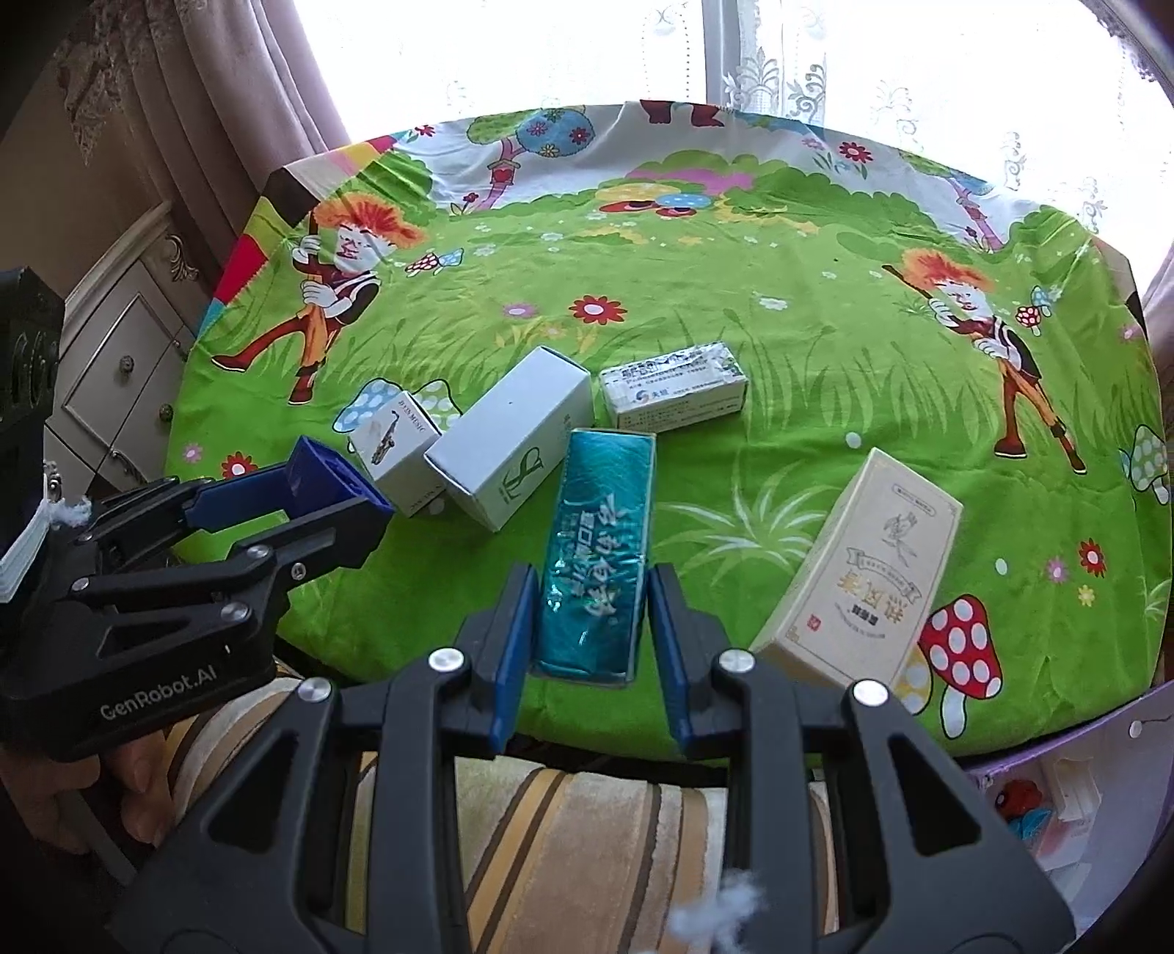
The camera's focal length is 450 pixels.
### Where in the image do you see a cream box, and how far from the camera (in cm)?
(864, 573), 13.7 centimeters

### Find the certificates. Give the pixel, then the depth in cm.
not in the image

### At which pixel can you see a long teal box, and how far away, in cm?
(596, 541), 11.3 centimeters

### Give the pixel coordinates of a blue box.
(323, 470)

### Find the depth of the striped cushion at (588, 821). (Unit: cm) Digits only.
11.1

